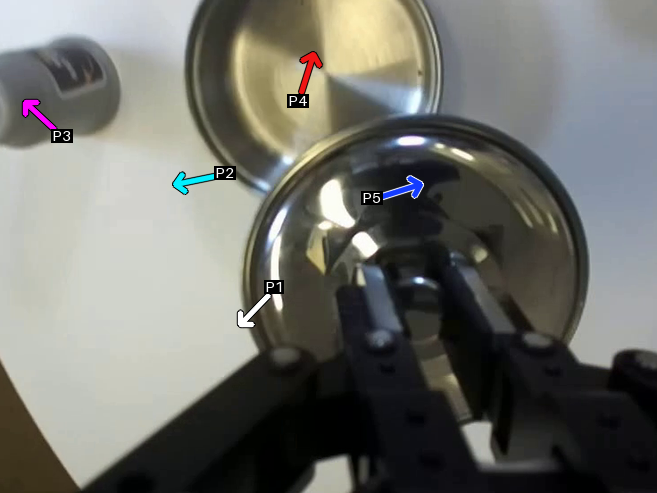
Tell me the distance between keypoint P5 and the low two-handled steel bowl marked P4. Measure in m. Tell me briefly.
roughly 0.110 m
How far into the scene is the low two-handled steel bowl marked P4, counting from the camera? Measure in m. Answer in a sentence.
Its depth is about 0.258 m.
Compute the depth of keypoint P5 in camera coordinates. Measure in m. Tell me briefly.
About 0.171 m.
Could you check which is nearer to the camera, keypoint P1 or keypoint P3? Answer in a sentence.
The nearer one is keypoint P3.
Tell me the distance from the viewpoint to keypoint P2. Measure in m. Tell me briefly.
0.316 m.
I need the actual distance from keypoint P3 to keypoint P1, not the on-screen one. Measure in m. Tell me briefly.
0.147 m
